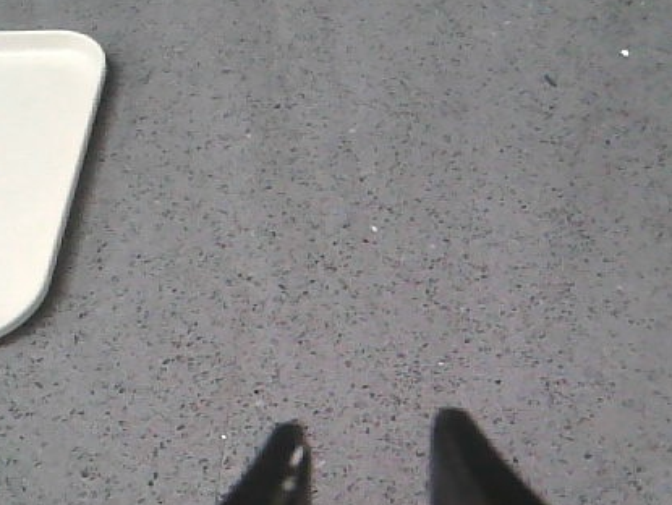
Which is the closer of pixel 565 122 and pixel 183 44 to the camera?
pixel 565 122

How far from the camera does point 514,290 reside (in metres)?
0.383

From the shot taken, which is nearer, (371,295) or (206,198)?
(371,295)

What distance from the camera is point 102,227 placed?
0.419 metres

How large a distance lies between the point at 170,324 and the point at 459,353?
13.6cm

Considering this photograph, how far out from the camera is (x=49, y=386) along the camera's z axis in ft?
1.193

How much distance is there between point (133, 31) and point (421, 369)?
11.89 inches

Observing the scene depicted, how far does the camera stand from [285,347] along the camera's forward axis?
1.213 ft

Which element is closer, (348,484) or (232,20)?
(348,484)

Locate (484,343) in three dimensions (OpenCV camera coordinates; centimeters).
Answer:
(6.9, 4.2, 36.6)

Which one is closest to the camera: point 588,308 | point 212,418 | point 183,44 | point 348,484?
point 348,484

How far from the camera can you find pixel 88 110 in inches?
17.95

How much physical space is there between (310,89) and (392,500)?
254 mm

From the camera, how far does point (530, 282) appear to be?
0.385m

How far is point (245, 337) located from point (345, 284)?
0.055 meters

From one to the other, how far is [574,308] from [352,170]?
5.53 inches

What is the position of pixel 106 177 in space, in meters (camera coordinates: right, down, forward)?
(-0.125, -0.041, 0.441)

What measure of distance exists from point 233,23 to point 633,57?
0.824 feet

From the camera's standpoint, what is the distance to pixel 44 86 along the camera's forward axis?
19.11 inches

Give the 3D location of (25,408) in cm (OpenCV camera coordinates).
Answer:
(-13.6, 6.9, 35.7)

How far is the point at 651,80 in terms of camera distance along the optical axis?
1.542ft

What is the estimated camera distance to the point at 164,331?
37.8cm

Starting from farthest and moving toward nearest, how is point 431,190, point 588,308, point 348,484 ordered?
point 431,190
point 588,308
point 348,484
